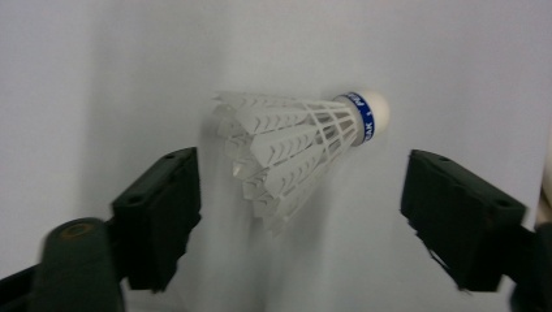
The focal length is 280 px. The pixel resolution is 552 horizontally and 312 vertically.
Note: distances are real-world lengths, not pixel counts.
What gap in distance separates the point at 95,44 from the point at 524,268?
0.188 meters

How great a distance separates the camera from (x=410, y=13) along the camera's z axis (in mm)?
154

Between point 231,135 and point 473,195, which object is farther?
point 231,135

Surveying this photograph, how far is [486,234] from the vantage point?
0.064 meters

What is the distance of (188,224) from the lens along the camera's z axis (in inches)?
3.42

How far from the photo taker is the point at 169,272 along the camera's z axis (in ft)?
0.245

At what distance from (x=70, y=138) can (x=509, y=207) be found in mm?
180

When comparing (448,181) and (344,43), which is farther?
(344,43)

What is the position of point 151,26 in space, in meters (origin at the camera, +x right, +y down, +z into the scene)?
(-0.064, -0.067, 0.145)

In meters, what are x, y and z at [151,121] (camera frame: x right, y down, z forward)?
(-0.065, -0.018, 0.148)

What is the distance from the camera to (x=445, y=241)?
7.7cm

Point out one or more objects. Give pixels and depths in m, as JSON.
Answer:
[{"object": "shuttlecock", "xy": [287, 150], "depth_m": 0.100}]

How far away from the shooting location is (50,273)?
51mm

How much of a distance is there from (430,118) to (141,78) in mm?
158

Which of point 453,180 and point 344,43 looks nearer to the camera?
point 453,180

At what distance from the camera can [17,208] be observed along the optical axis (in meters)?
0.145

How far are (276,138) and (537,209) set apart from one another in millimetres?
181

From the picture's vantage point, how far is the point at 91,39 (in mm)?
144
